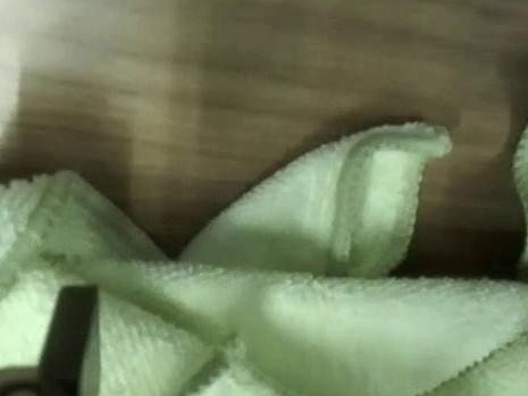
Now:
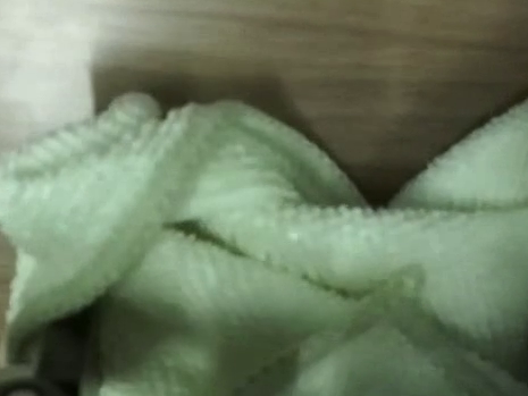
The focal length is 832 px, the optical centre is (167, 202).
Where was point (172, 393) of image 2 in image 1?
out of view
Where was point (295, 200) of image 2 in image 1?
[102, 261]
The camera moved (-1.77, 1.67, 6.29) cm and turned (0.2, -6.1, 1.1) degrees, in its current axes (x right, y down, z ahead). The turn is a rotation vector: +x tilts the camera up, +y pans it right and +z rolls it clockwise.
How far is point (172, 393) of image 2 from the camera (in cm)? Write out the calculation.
In image 1: out of view, so can't triangulate
Depth by eye ≈ 15.5 cm
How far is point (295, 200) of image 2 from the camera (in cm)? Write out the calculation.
In image 1: (102, 261)
Lens distortion: small
Corrected for the turn = (102, 261) rotated by (-0.2, 6.1, -1.1) degrees = (192, 264)
Shift in x = 192 - 295 = -103 px
Pixels from centre = 192 - 167 = 25 px
Depth = (focal length · move right - pixels from centre · move ahead) / shift = (832 · (-1.77) - 25 · 6.29) / (-103) = (-1472.64 - 157.25) / (-103) = -1629.89 / (-103) = 15.8 cm
